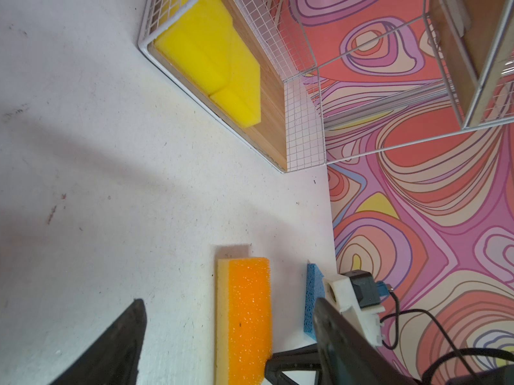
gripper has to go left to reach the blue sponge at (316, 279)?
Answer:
No
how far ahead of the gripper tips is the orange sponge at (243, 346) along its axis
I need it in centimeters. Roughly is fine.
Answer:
6 cm
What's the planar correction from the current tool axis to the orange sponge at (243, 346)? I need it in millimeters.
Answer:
Right 15 mm, down 136 mm
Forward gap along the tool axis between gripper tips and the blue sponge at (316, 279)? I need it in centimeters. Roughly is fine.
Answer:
25 cm
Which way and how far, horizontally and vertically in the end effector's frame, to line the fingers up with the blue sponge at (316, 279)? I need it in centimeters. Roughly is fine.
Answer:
Right 18 cm, down 26 cm
